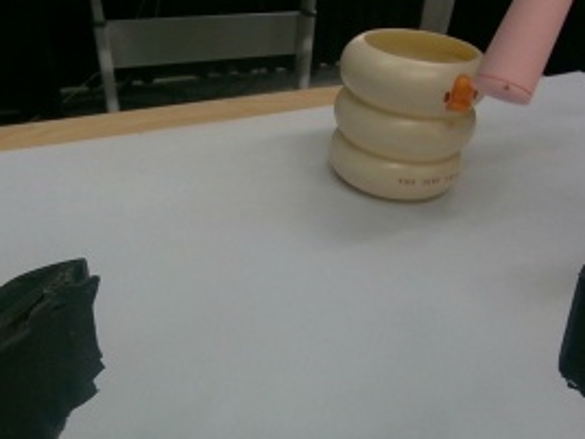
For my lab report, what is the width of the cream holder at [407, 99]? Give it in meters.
0.094 meters
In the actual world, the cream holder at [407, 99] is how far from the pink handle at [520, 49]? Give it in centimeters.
8.2 centimeters
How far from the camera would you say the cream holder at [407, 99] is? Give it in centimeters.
30.0 centimeters
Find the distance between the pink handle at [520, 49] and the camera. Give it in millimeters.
227 millimeters
